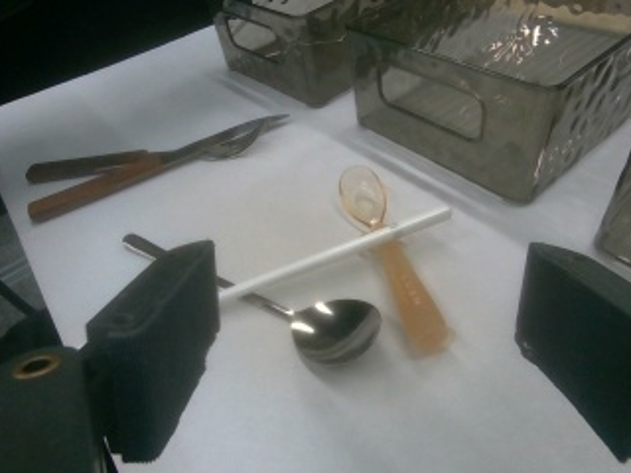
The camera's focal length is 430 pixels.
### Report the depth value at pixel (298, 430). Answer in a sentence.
In this image, the depth of pixel (298, 430) is roughly 18.2 cm.

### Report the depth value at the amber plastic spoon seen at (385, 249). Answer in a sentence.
In this image, the depth of the amber plastic spoon seen at (385, 249) is roughly 23.4 cm.

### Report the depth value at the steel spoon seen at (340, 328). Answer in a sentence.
In this image, the depth of the steel spoon seen at (340, 328) is roughly 19.0 cm.

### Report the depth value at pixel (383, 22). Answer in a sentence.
In this image, the depth of pixel (383, 22) is roughly 30.7 cm.

